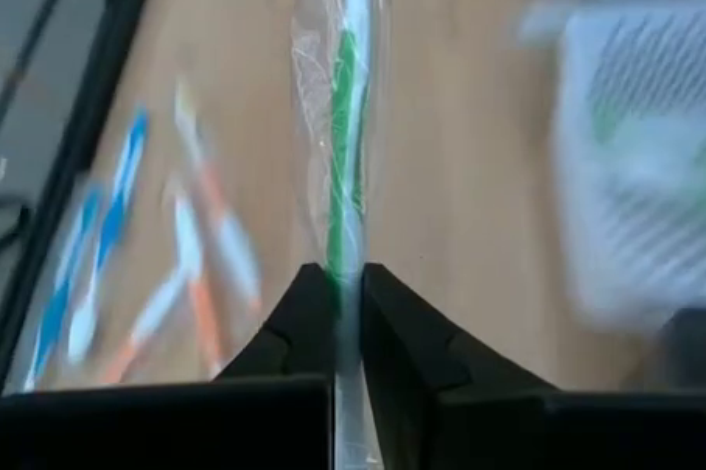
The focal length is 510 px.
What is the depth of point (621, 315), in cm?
24.8
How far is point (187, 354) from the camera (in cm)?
28.6
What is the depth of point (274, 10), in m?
0.41
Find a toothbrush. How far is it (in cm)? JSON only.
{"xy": [114, 221], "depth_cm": 33.5}
